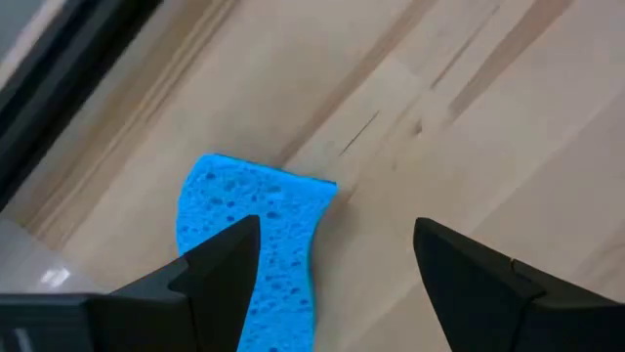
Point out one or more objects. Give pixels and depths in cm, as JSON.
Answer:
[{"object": "sponge", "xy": [281, 248], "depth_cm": 13.8}]

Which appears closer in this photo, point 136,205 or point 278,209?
point 278,209

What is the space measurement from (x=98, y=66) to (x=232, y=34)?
0.214 feet

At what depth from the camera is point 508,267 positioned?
0.071 m

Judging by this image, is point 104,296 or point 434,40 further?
point 434,40

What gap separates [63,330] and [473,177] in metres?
0.153

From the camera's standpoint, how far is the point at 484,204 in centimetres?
14.9

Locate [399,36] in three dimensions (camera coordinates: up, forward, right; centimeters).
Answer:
(6.5, 14.3, 3.9)

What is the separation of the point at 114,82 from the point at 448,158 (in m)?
0.165

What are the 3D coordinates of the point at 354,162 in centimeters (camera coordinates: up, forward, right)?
(0.8, 15.0, 1.9)

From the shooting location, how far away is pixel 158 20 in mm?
148

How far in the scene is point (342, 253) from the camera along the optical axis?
155 millimetres

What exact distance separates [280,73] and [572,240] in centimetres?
15.9

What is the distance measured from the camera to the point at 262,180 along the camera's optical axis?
13.7 cm

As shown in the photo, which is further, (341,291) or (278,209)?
(341,291)

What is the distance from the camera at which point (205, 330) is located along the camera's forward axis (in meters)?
0.064

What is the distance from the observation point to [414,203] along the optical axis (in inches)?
5.94

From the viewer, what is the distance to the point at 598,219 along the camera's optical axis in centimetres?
14.6
